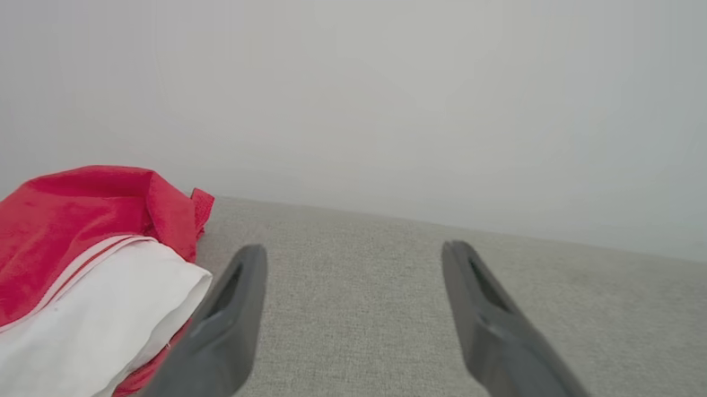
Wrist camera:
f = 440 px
the garment near (9, 301) / the spot at pixel (682, 288) distance = 20.5 in
distance from camera to the garment near (9, 301) = 9.7 in
distance from camera to the spot at pixel (682, 288) = 15.7 in
